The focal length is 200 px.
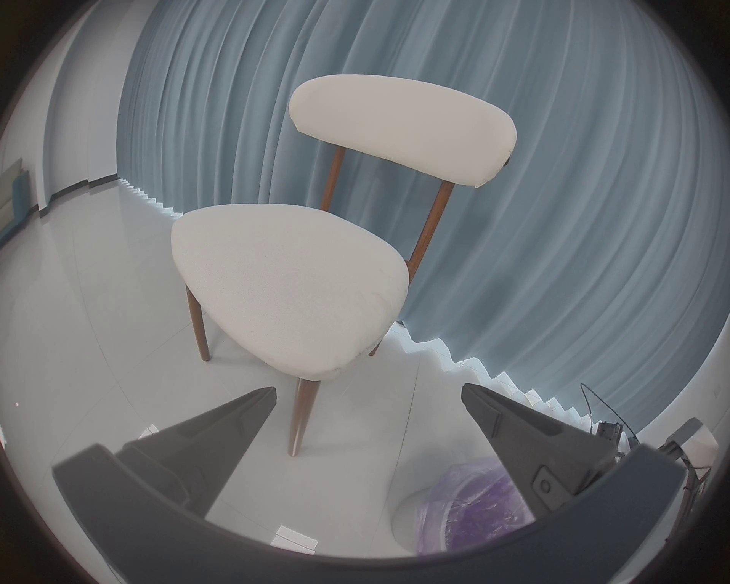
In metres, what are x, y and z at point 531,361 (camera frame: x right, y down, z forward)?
(0.756, 0.315, 0.704)

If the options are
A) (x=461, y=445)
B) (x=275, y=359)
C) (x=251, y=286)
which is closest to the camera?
(x=275, y=359)

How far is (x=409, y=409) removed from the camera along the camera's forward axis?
23.11 inches

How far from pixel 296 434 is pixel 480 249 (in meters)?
0.645

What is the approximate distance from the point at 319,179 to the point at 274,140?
24.1 cm

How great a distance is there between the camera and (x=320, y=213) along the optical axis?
434 millimetres

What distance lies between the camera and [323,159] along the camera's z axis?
540mm

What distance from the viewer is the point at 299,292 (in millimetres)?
214

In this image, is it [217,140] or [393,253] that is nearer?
[393,253]

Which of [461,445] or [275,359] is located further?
[461,445]

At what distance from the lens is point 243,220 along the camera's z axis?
30.1cm

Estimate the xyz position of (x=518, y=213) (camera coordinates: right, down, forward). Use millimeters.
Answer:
(469, -240, 486)

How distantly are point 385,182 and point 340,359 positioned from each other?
547mm

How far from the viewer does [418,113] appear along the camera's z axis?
0.290 meters

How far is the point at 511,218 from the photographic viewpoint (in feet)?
1.621

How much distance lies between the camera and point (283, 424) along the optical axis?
1.447ft

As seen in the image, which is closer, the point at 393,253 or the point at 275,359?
the point at 275,359

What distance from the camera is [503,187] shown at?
1.432ft

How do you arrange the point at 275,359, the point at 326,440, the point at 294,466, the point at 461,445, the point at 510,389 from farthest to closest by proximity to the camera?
the point at 510,389 > the point at 461,445 > the point at 326,440 > the point at 294,466 > the point at 275,359

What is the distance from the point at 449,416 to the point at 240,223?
2.683 ft

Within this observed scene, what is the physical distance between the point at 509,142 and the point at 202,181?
123.0 centimetres

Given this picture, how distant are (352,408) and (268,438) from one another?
0.250 meters

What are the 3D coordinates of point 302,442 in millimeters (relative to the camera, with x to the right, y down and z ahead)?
(-160, 388, 422)
